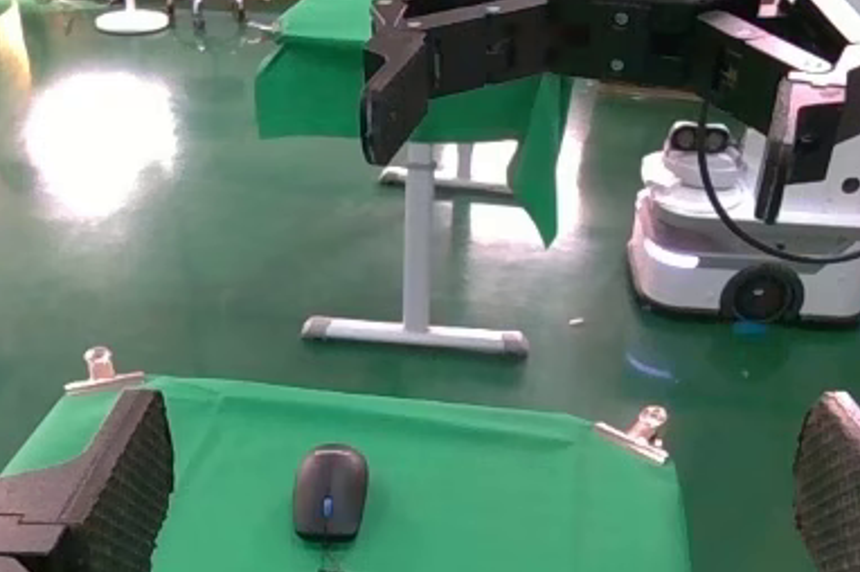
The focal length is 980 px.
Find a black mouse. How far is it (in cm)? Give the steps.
Position in the image: (329, 492)
Edges: (330, 444), (330, 541)
Size in pixels = 541 - 444 = 97 px
True size ≈ 8.4 cm
Depth = focal length * true size / size in pixels = 980 * 8.4 / 97 = 84.9 cm
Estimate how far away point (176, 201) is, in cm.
294.6
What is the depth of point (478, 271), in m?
2.656
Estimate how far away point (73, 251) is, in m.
2.664
